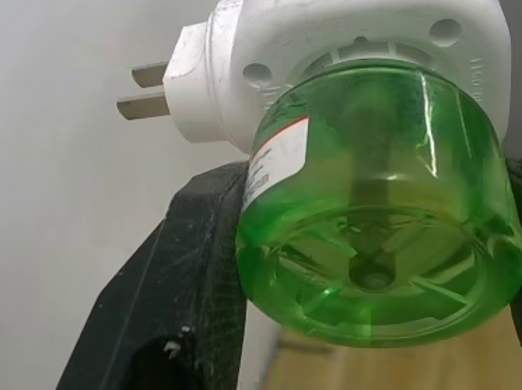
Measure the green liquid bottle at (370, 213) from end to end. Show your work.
Physical span ≈ 4.4 cm
Opposite edges: (335, 67), (403, 345)
Span in pixels = √((403 - 335)² + (345 - 67)²) = 286 px
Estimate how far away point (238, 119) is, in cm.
9.8
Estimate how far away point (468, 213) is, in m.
0.067
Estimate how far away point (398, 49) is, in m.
0.088
